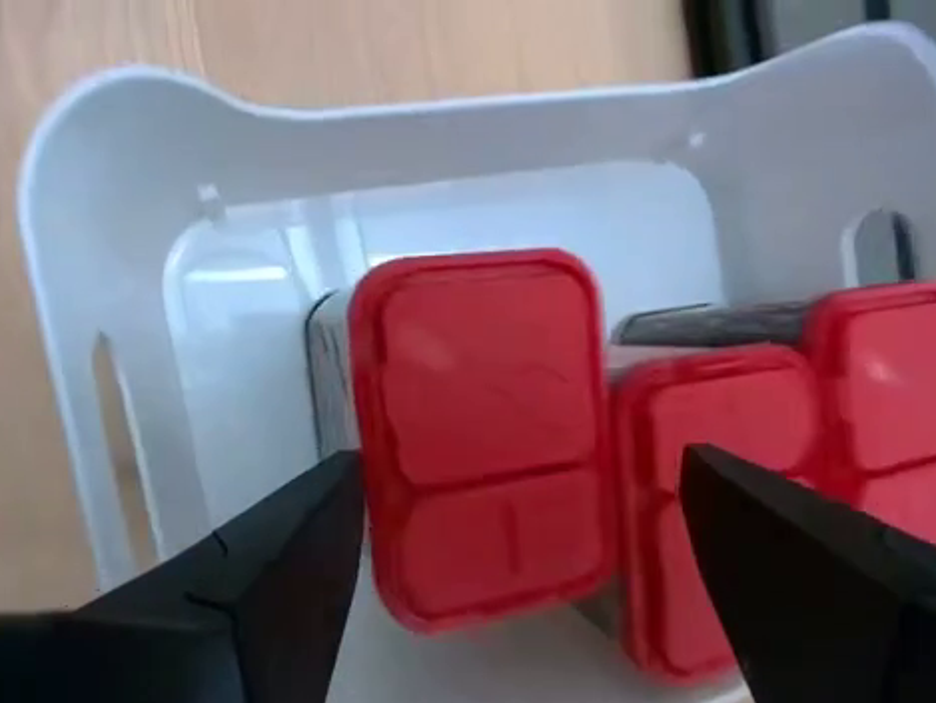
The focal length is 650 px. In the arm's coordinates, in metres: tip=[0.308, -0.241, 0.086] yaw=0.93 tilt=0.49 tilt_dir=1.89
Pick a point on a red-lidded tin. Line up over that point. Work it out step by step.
Red-lidded tin: pixel (481, 432)
Where the gripper would land: (516, 472)
Gap right in the picture ≈ -0.006 m
Gap up in the picture ≈ 0.007 m
Picture right, in the arm's axes = (cos(yaw), sin(yaw)) = (cos(0.93), sin(0.93)) = (0.598, 0.802)
Picture up, in the arm's axes = (-sin(yaw), cos(yaw)) = (-0.802, 0.598)
Move = gap right × picture right + gap up × picture up = -0.006 × (0.598, 0.802) + 0.007 × (-0.802, 0.598) = (-0.009, -0.001) m
Goal = tip + move = (0.308, -0.241) + (-0.009, -0.001) = (0.299, -0.242) m
Distance to move = √((-0.009)² + (-0.001)²) = 0.009 m
Lined up to begin with (within 0.02 m)? 0.009 < 0.02, so yes
